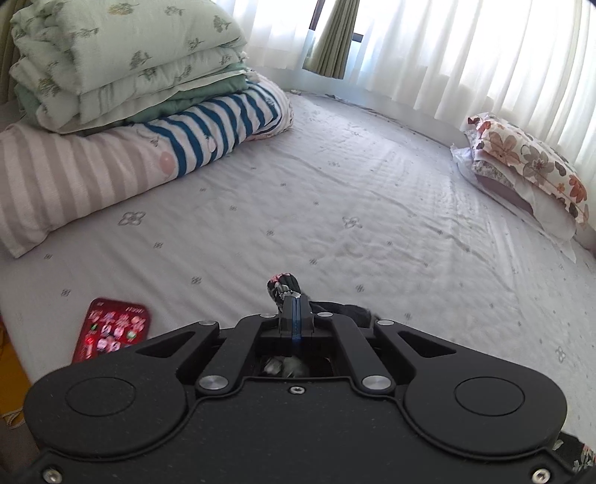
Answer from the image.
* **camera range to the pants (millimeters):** Not in view.
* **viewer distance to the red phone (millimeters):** 240
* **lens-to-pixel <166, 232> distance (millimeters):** 384
